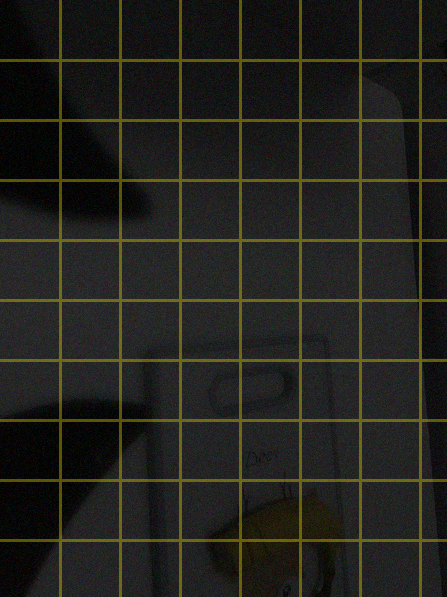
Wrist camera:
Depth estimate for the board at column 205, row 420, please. Approximately 40 cm.
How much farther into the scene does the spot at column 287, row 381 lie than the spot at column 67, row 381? Approximately 14 cm.
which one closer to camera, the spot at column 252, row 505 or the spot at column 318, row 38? The spot at column 252, row 505.
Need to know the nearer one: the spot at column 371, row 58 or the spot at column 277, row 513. The spot at column 277, row 513.
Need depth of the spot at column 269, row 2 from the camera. Approximately 48 cm.
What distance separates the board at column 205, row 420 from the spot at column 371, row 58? Approximately 49 cm.
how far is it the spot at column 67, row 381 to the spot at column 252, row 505 Approximately 21 cm.
